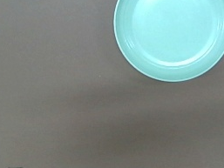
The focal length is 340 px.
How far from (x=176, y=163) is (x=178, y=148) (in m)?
0.029

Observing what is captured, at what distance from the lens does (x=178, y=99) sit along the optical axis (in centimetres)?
59.8

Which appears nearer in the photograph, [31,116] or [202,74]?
[202,74]

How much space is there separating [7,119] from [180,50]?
0.333m

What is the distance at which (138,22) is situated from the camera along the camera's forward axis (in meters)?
0.565

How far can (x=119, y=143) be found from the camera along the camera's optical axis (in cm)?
62.8

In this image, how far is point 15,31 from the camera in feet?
1.962

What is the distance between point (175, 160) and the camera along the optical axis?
0.626m

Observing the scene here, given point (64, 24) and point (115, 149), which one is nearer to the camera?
point (64, 24)

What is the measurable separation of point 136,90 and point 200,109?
0.118 metres

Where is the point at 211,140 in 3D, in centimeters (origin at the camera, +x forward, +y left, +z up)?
(61.0, -18.0, -10.2)

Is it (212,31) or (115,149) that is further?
(115,149)

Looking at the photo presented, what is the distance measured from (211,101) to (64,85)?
261 millimetres

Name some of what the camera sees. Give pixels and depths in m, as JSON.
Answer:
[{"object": "green plate", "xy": [173, 22], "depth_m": 0.561}]

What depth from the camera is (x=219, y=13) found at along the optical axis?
1.783 feet

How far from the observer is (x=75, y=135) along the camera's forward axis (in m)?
0.633

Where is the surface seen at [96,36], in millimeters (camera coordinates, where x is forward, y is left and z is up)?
(586, 26, 82)

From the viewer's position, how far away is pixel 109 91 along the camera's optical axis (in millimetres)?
607
